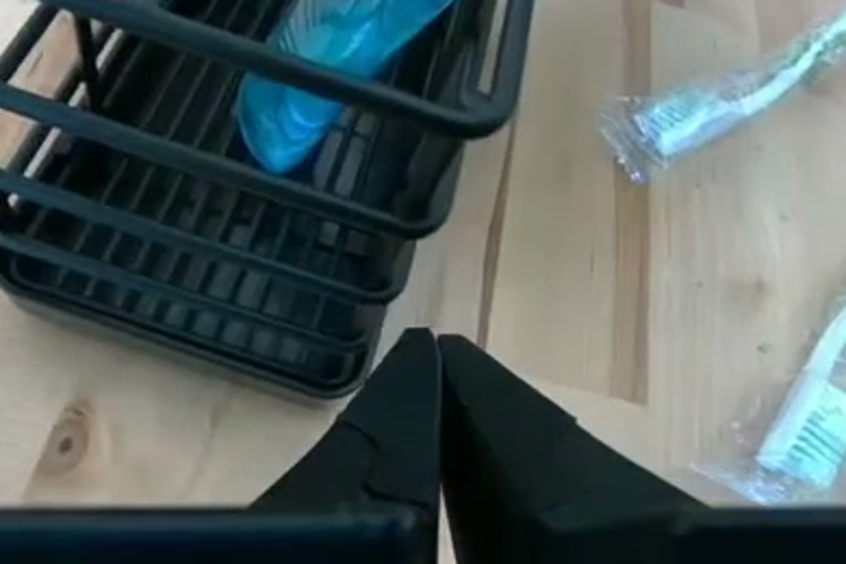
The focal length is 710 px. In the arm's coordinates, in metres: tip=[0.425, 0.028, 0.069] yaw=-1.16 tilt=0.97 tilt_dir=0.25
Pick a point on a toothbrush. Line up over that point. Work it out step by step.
Toothbrush: at (810, 437)
Going straight down, the gripper lands at: (384, 430)
Offset right in the image ≈ 0.095 m
Offset up in the image ≈ 0.005 m
Image right, in the arm's axes = (cos(yaw), sin(yaw)) = (cos(-1.16), sin(-1.16)) = (0.399, -0.917)
Image up, in the arm's axes = (-sin(yaw), cos(yaw)) = (0.917, 0.399)
Move = offset right * image right + offset up * image up = 0.095 * (0.399, -0.917) + 0.005 * (0.917, 0.399) = (0.042, -0.085) m
Target = tip + move = (0.425, 0.028) + (0.042, -0.085) = (0.467, -0.057) m
Length of the move = sqrt(0.042^2 + (-0.085)^2) = 0.095 m
Lined up already (within 0.02 m)? 0.095 >= 0.02, so no
